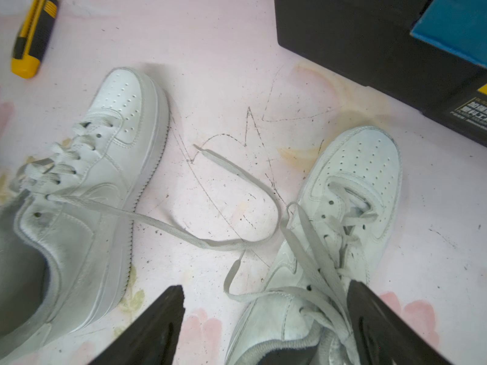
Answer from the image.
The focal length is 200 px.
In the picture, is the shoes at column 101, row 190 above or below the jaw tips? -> above
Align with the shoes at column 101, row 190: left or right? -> left
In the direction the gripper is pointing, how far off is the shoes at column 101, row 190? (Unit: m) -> 0.110 m
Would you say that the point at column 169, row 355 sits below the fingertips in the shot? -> yes
